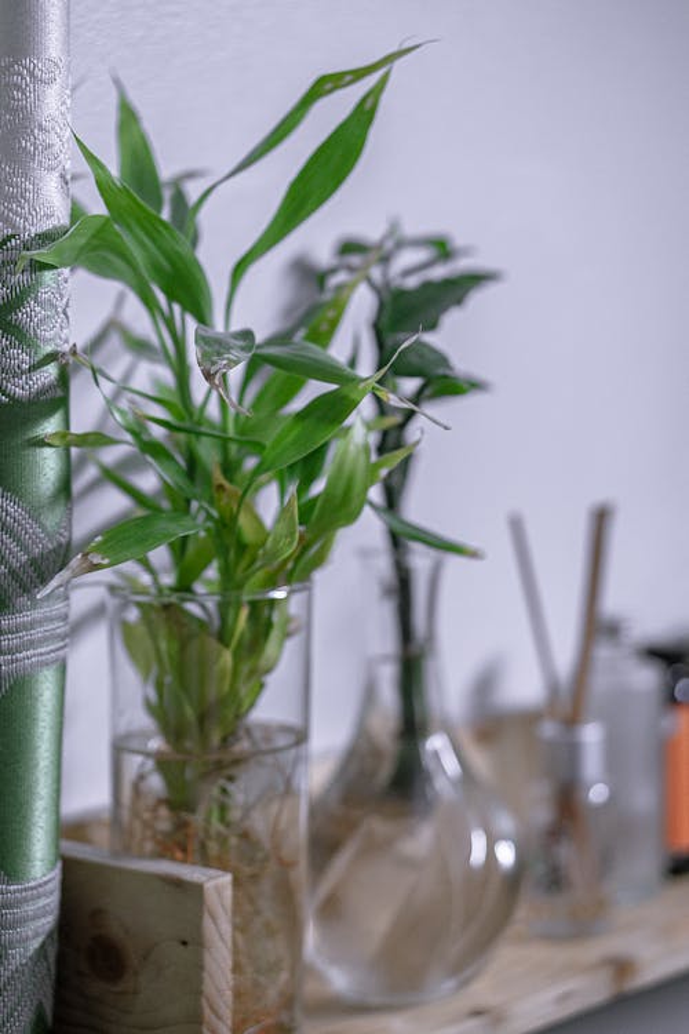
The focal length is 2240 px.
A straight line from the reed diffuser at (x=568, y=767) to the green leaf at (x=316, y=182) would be 39 cm long.
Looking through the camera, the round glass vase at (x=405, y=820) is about 103 cm away.
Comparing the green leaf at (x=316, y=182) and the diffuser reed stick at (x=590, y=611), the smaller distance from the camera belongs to the green leaf.
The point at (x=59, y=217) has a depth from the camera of 86 cm.
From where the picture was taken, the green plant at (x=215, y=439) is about 92 cm away.
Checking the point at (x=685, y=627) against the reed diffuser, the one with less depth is the reed diffuser.
